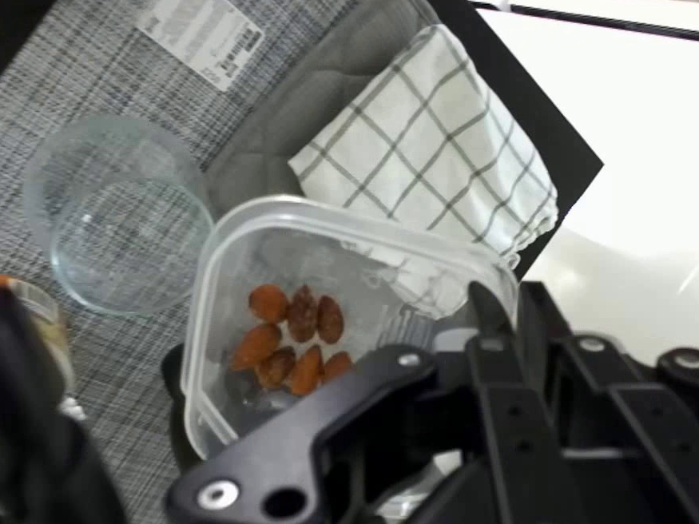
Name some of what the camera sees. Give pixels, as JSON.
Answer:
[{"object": "clear plastic box", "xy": [299, 257]}, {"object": "clear glass cup", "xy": [124, 230]}]

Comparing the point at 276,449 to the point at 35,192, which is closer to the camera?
the point at 276,449

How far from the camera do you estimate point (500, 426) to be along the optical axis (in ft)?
0.300

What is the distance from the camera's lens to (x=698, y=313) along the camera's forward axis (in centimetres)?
52.5

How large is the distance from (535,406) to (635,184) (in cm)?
61.1

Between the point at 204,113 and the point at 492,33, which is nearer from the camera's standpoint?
the point at 204,113

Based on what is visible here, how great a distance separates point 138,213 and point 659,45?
2.106 ft

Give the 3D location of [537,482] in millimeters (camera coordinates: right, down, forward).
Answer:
(25, 30, 77)

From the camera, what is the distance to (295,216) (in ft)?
0.608

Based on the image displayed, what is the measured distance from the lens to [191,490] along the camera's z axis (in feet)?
0.285

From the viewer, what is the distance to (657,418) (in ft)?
0.301

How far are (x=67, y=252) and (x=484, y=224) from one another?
28.5cm

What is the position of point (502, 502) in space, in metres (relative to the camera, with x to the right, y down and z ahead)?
(0.019, 0.030, 0.073)

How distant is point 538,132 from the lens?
0.477 m

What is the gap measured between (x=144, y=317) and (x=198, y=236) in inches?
2.62

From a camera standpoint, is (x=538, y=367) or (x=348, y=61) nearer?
(x=538, y=367)

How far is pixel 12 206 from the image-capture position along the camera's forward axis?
345mm

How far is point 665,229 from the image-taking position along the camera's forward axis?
1.910ft
